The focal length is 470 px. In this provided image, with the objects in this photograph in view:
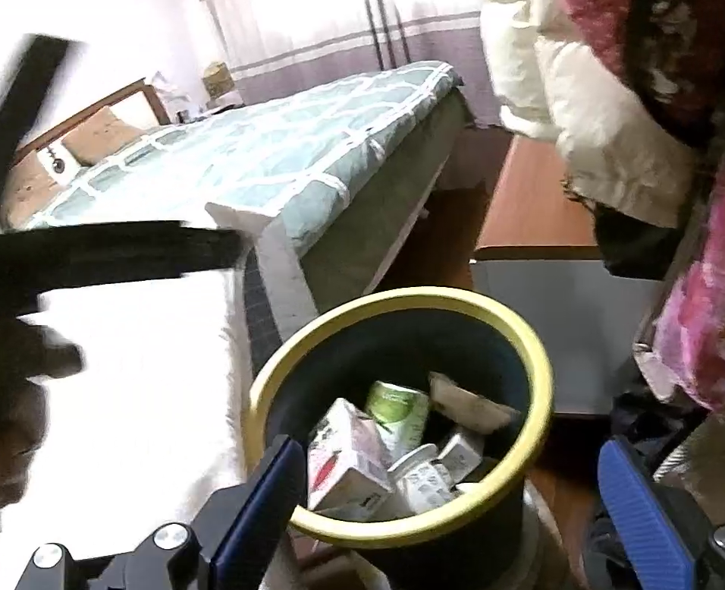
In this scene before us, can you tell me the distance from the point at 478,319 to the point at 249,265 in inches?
15.44

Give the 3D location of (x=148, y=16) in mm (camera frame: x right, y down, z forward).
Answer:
(-1740, -2105, 2838)

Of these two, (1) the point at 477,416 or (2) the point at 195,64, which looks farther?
(2) the point at 195,64

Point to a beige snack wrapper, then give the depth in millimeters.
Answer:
(470, 408), 416 millimeters

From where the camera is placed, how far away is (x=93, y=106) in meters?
2.579

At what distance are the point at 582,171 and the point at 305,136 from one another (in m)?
1.392

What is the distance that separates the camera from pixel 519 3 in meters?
0.300

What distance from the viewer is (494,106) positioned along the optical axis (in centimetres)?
271.2

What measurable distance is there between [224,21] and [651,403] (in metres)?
3.745

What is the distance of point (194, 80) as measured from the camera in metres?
3.376

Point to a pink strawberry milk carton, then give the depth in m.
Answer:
(341, 458), 0.317 m

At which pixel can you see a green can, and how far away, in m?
(398, 408), 0.415 m

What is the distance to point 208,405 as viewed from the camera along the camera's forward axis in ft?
1.030

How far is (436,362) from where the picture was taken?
43.2 centimetres

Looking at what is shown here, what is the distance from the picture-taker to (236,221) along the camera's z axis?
622mm

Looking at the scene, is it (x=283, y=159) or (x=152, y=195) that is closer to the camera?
(x=283, y=159)

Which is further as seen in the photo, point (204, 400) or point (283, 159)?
point (283, 159)

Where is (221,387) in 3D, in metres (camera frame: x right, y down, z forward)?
(-0.106, 0.066, 0.329)

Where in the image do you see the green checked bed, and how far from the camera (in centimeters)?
[273, 154], 149.1 centimeters

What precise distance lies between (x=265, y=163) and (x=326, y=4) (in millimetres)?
2073

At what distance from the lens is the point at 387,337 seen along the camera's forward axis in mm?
436
